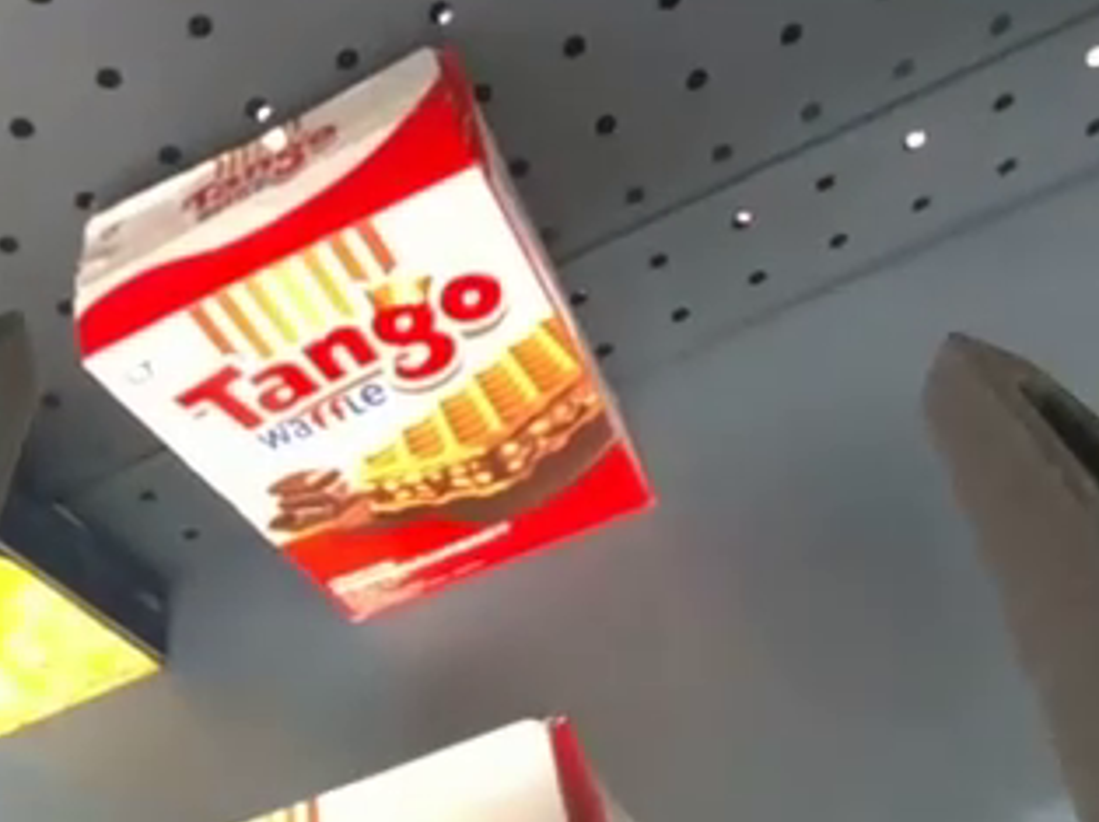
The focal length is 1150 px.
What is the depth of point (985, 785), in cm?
25.2
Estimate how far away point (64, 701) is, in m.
0.377
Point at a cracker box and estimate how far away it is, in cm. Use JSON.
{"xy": [330, 334], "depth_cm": 26.1}
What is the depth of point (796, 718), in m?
0.277
